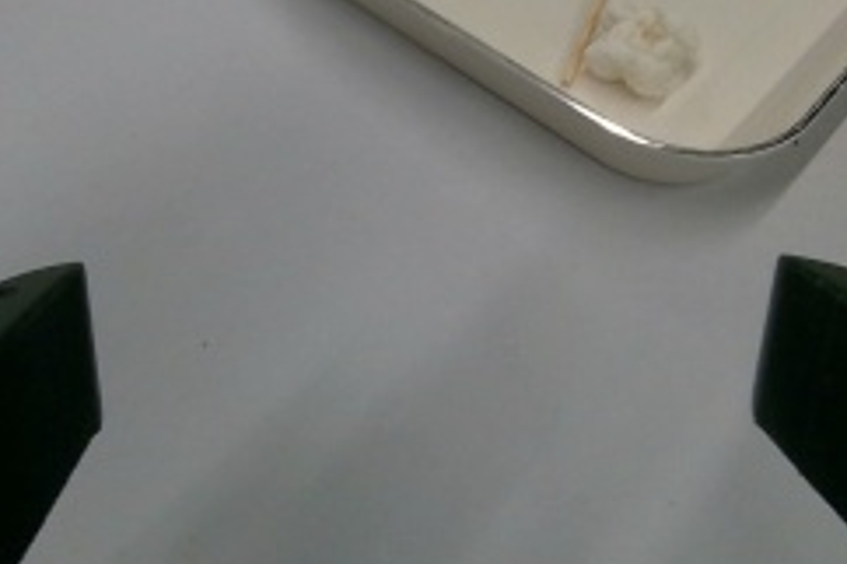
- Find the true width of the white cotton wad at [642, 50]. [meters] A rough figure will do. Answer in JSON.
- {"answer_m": 0.02}
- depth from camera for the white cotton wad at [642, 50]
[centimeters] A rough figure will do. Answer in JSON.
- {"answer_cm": 18}
